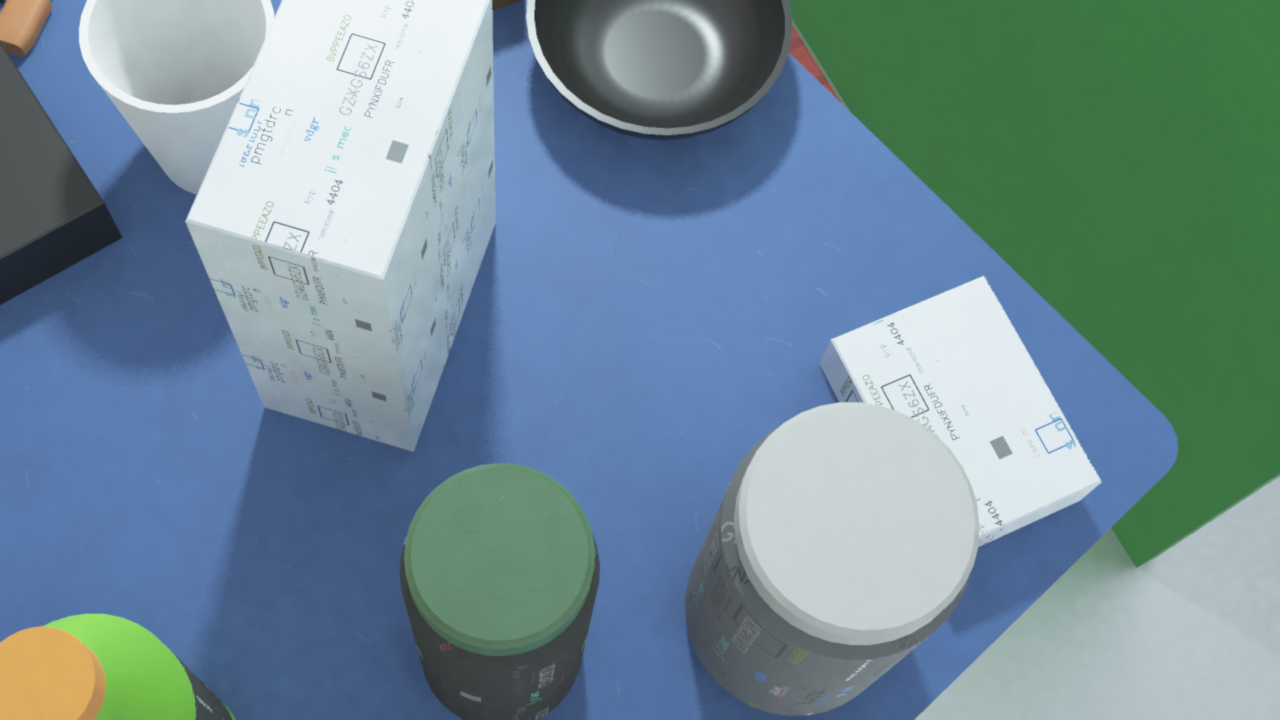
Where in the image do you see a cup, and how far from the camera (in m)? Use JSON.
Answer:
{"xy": [175, 71], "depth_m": 0.662}

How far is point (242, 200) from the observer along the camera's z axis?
48.7 cm

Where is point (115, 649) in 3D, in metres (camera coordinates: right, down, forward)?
(-0.150, 0.083, 0.467)

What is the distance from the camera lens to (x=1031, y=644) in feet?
4.266

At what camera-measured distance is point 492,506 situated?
480 mm

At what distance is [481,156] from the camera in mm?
591

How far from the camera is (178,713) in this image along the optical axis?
0.480 meters

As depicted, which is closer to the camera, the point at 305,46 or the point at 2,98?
the point at 305,46

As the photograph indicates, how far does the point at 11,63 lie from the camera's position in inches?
25.50

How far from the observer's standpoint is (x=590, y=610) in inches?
19.36

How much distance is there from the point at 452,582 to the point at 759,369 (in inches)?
8.81

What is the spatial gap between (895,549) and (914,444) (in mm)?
34

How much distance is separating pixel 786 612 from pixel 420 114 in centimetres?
18.7

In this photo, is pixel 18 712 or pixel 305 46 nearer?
pixel 18 712

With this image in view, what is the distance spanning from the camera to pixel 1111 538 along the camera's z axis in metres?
1.337

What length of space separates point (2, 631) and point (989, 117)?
85.3cm

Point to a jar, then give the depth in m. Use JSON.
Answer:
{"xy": [830, 557], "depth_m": 0.492}

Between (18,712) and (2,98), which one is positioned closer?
(18,712)

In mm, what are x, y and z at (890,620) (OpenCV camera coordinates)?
(74, 77, 487)
